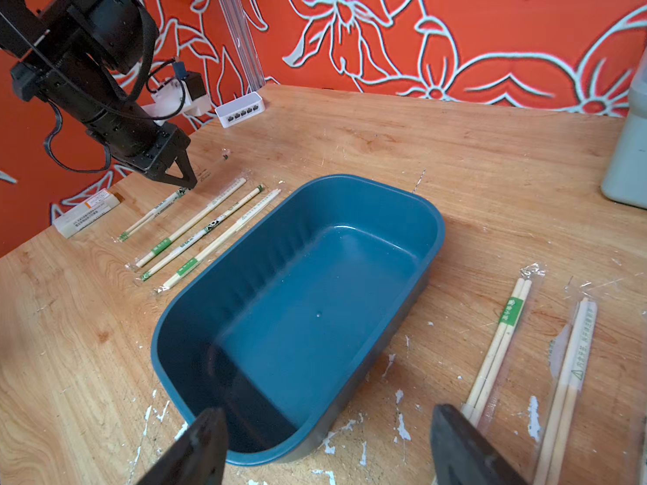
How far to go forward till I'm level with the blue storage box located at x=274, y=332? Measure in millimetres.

160 mm

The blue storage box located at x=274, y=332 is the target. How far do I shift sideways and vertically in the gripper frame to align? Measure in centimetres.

5.4 cm left / 10.2 cm down

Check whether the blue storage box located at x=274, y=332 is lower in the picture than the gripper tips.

no

